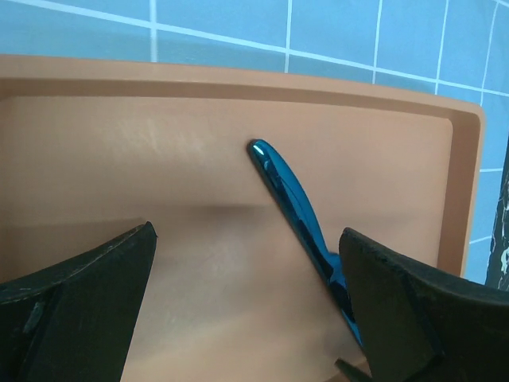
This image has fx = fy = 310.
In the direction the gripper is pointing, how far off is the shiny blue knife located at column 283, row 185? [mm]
37 millimeters.
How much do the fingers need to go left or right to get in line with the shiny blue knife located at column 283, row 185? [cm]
Right 2.1 centimeters.
